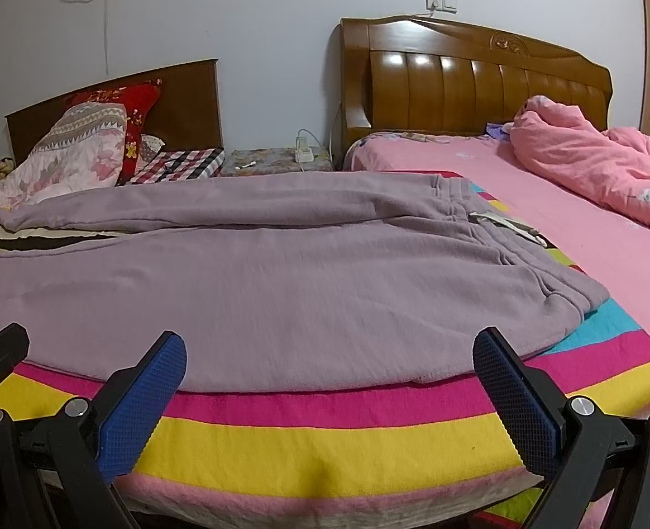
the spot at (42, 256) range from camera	38.2 centimeters.
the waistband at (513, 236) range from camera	36.9 centimeters.
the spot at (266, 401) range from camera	21.8 centimeters.
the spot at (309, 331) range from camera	27.4 centimeters.
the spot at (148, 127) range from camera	151.2 centimeters.
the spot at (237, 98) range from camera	153.4 centimeters.
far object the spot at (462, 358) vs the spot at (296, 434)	The spot at (462, 358).
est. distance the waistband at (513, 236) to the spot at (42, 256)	64.1 centimeters.
